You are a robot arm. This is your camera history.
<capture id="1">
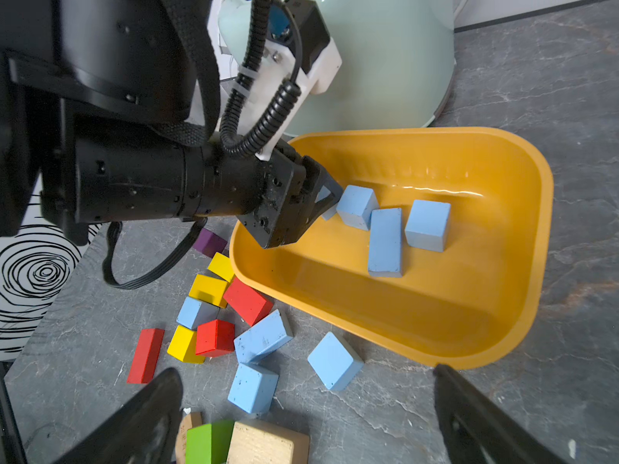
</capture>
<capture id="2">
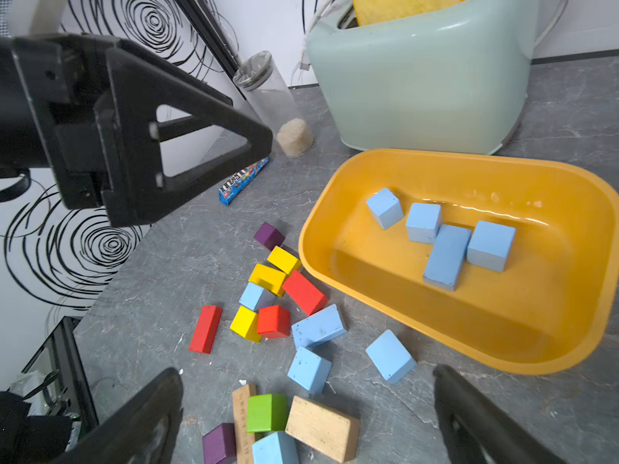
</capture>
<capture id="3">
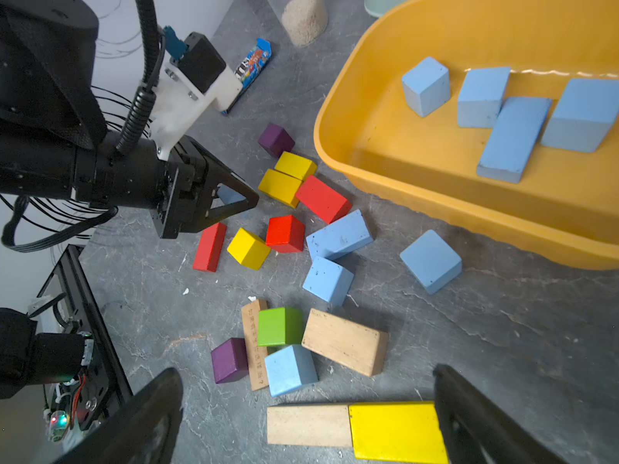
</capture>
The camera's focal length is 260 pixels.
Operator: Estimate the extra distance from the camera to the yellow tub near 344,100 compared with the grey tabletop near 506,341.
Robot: Estimated 7.4 cm.
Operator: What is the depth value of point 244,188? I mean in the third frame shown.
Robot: Approximately 26.7 cm.
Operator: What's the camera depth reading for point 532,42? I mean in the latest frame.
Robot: Somewhere near 20.2 cm.
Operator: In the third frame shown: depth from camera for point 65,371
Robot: The depth is 36.1 cm.
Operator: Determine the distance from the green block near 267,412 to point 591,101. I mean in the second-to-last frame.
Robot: That's roughly 46.5 cm.
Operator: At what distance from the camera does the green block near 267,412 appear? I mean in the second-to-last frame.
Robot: Somewhere near 25.7 cm.
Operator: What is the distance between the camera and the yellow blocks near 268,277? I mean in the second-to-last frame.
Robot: The camera is 36.3 cm from the yellow blocks near 268,277.
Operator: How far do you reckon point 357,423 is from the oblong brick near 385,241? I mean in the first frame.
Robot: Best guess: 14.2 cm.
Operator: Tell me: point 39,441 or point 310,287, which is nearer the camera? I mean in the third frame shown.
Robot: Point 310,287, it seems.
